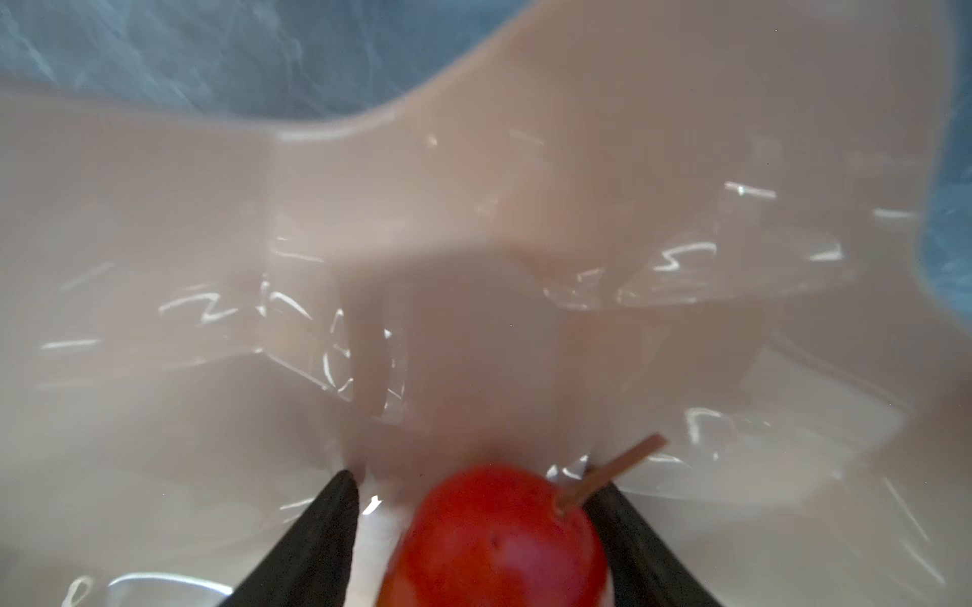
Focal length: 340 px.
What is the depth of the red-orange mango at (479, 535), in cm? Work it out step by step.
Real size ~ 4.6 cm
Opposite edges: (403, 535), (597, 535)
Apparent size = 597 - 403 = 194 px
Distance from the camera = focal length * real size / apparent size = 340 * 4.6 / 194 = 8.1 cm
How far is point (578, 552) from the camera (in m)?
0.074
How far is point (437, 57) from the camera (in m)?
0.090
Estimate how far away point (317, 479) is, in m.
0.093
